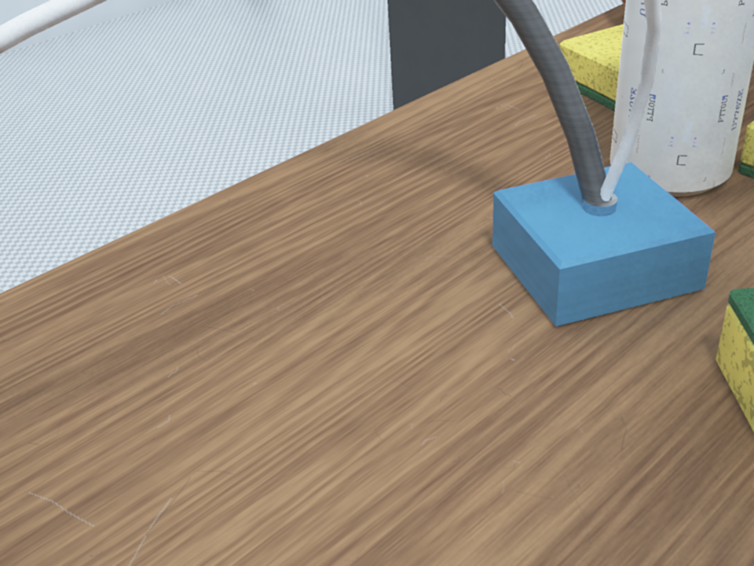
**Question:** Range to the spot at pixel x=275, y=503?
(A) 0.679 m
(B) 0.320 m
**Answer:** B

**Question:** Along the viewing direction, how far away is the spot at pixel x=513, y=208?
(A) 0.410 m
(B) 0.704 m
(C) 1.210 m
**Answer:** A

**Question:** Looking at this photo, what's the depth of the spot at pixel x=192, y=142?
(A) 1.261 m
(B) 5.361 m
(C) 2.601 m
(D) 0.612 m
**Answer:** C

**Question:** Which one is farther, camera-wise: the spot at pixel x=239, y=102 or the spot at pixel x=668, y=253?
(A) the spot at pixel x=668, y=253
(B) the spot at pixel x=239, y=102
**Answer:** B

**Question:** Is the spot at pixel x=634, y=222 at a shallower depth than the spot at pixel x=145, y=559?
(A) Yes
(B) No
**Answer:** B

